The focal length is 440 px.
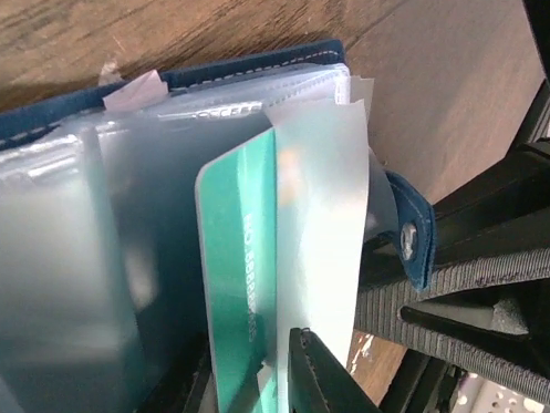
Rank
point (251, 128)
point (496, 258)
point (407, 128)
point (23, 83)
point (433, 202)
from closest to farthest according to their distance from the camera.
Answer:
point (23, 83), point (251, 128), point (496, 258), point (407, 128), point (433, 202)

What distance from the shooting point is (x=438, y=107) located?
19.8cm

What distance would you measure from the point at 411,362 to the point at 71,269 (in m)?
0.268

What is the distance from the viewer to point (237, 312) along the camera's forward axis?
8.3cm

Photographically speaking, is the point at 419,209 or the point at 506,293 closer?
the point at 419,209

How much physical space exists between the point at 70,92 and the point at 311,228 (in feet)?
0.180

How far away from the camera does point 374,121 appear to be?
0.148m

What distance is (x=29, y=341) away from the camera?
6.5 cm

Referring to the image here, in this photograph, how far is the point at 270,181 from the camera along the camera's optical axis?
8.3 centimetres

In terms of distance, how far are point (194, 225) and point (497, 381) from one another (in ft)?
0.351

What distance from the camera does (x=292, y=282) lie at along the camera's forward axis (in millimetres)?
98

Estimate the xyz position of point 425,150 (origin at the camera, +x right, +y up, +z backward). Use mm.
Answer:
(68, 25, -198)

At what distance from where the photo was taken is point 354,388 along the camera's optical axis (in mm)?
67

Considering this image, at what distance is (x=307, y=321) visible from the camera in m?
0.106

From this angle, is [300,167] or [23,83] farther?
[300,167]

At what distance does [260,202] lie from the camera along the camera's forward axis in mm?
81

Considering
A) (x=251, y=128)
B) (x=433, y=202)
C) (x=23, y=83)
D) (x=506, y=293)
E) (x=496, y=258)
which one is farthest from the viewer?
(x=433, y=202)

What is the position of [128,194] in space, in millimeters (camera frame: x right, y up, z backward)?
(-25, 2, -72)

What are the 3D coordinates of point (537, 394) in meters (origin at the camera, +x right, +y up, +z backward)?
(0.077, -0.055, -0.130)

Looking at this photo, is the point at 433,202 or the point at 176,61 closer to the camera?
the point at 176,61

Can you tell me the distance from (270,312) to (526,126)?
426mm
